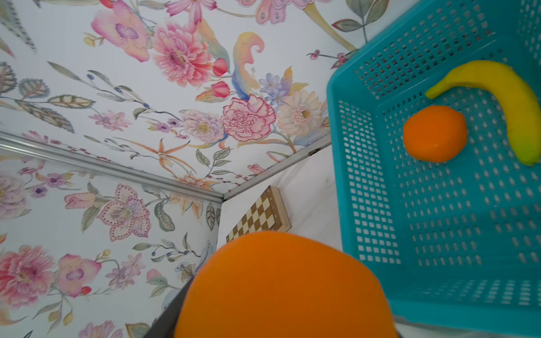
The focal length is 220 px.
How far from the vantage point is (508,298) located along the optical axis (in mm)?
191

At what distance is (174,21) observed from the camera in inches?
13.28

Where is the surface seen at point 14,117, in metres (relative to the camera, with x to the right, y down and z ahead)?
(-0.621, -0.116, 0.531)

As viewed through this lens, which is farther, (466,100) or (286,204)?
(286,204)

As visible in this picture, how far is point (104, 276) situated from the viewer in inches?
25.20

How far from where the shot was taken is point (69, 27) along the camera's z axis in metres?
0.349

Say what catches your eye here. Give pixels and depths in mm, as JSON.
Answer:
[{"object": "basket", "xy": [355, 147], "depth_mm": 366}, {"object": "banana", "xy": [510, 101], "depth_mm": 255}]

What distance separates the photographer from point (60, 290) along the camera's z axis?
577 millimetres

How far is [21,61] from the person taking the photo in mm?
401

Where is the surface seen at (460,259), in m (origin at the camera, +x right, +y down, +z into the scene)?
(0.234, 0.104, 0.279)

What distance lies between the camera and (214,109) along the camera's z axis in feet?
1.656

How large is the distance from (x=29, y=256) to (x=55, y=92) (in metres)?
0.400

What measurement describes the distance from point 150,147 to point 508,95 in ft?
2.388

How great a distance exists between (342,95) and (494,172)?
0.233 metres

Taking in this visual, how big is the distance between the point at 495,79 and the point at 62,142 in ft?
3.030

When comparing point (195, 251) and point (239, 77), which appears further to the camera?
point (195, 251)

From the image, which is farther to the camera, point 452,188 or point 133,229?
point 133,229

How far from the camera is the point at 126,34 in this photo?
1.169 ft
